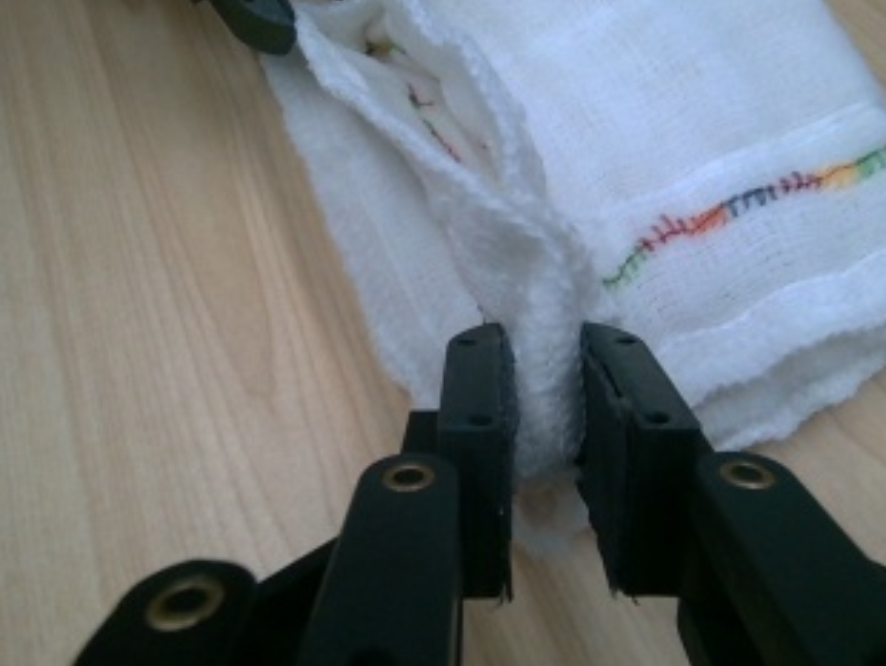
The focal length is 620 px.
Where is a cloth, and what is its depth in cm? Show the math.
Position in the image: (627, 158)
Endpoints: (361, 294), (874, 84)
Apparent size = √((874 - 361)² + (294 - 84)²) = 554 px
Physical size ≈ 12.3 cm
Distance from the camera = focal length × physical size / apparent size = 620 × 12.3 / 554 = 13.8 cm
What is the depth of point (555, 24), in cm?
14.7
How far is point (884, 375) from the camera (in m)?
0.138
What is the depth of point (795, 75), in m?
0.137
